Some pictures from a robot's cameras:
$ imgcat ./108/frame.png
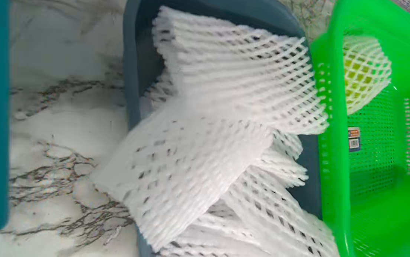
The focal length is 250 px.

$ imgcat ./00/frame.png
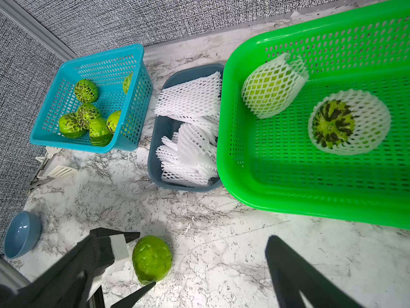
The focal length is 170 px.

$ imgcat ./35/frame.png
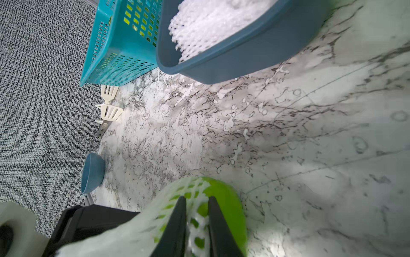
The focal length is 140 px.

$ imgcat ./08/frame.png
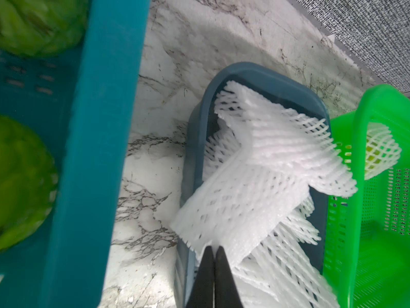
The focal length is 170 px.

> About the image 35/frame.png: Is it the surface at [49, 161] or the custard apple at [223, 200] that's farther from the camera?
Of the surface at [49, 161] and the custard apple at [223, 200], the more remote from the camera is the surface at [49, 161].
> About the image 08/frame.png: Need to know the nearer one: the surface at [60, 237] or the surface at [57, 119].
Of the two, the surface at [60, 237] and the surface at [57, 119], the one nearest the camera is the surface at [60, 237].
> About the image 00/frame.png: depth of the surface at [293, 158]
The photo places the surface at [293, 158] at a depth of 32.6 centimeters.
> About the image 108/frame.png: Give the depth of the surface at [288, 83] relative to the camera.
The surface at [288, 83] is at a depth of 19.2 centimeters.
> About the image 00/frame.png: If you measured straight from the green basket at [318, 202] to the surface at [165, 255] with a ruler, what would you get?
The distance from the green basket at [318, 202] to the surface at [165, 255] is 25.2 centimeters.
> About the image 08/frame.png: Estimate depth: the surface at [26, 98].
By my estimate, the surface at [26, 98] is 12.5 centimeters from the camera.
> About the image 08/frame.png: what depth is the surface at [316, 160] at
The camera's distance to the surface at [316, 160] comes out to 13.4 centimeters.
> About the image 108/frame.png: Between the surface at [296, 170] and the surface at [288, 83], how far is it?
The actual distance between the surface at [288, 83] and the surface at [296, 170] is close to 6.5 centimeters.
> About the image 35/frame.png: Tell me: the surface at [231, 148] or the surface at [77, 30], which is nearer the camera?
Depth-wise, of the surface at [231, 148] and the surface at [77, 30], the nearer is the surface at [231, 148].
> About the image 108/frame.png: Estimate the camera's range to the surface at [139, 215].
Measured from the camera, the surface at [139, 215] is 12.6 centimeters away.
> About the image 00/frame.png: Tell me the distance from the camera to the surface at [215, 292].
The camera sees the surface at [215, 292] at a depth of 30.6 centimeters.
